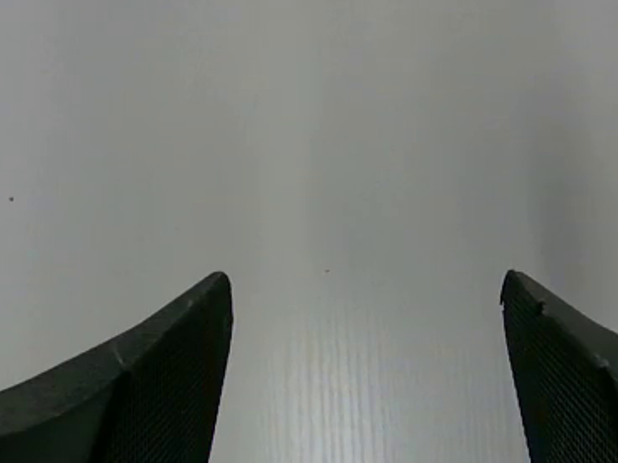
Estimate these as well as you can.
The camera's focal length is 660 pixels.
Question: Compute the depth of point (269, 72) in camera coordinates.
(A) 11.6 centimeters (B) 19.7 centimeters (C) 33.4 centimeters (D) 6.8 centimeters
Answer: C

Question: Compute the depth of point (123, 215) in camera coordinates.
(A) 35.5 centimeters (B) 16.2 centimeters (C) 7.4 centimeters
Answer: A

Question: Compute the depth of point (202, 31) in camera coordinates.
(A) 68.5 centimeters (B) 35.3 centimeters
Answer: B

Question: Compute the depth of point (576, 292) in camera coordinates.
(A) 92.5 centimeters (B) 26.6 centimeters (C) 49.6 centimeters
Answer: B

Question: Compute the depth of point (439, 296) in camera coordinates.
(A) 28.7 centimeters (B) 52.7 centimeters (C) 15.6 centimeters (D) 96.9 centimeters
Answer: A

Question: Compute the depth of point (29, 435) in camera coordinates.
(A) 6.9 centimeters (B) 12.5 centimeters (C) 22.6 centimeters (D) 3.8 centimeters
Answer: A

